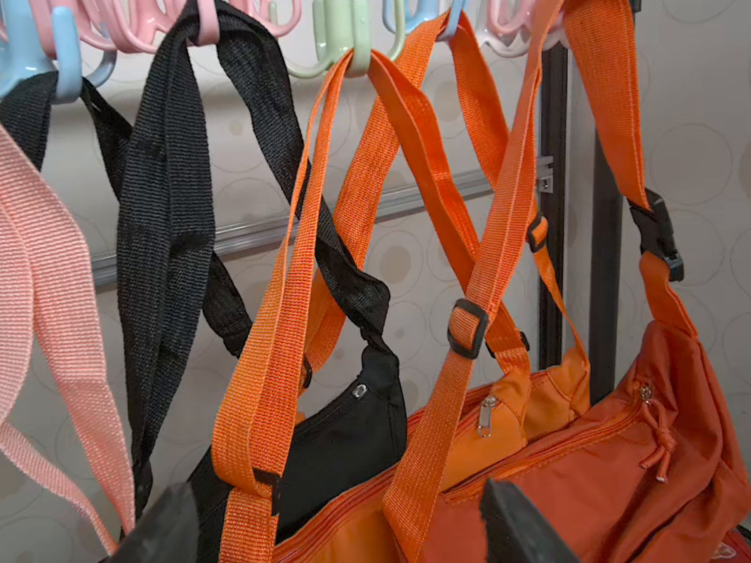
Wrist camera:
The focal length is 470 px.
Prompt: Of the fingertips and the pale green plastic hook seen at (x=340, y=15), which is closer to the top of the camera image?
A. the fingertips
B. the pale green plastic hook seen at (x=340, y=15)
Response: B.

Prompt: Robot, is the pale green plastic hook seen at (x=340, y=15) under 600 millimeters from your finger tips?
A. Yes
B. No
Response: A.

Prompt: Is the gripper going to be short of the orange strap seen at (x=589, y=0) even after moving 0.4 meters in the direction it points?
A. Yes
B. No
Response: B.

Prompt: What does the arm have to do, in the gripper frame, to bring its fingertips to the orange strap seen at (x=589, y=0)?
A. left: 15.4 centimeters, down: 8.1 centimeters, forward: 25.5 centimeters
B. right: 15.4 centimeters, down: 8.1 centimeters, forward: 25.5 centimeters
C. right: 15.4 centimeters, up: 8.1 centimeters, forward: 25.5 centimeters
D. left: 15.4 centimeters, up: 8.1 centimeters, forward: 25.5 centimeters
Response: C.

